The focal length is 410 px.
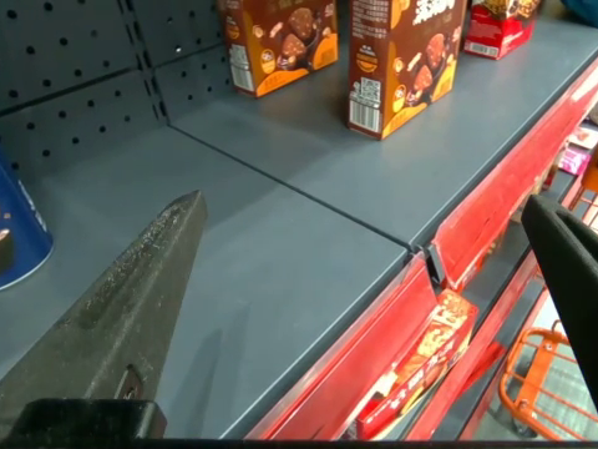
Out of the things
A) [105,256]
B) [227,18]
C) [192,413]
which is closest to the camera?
[192,413]

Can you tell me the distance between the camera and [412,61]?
36.4 cm

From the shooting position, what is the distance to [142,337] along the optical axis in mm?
85

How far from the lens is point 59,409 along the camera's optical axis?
6.5 centimetres

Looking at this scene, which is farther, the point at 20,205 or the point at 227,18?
the point at 227,18

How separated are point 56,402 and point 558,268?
11.0 centimetres

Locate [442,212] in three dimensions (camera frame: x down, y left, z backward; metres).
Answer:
(-0.009, -0.111, -0.308)

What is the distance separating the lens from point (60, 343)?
2.99 inches

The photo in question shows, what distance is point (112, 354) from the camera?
0.07 m

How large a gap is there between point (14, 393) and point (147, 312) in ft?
0.08

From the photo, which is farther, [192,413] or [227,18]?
[227,18]

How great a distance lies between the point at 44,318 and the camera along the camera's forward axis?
0.26m

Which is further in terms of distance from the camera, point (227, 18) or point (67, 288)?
point (227, 18)

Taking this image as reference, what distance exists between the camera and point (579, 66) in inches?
18.98

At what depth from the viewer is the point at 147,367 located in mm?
88

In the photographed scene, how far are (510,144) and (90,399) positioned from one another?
15.65 inches

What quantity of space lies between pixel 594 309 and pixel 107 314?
10.1cm

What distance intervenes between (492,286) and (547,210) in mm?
724

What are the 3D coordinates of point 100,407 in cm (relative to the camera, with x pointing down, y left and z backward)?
(2.8, 3.1, -6.5)

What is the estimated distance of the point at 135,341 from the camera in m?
0.08

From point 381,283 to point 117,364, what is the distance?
0.20 m

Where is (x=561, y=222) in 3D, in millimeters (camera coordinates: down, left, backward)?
(0, -69, -103)

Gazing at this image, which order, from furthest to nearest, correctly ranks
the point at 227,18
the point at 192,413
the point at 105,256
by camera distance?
1. the point at 227,18
2. the point at 105,256
3. the point at 192,413
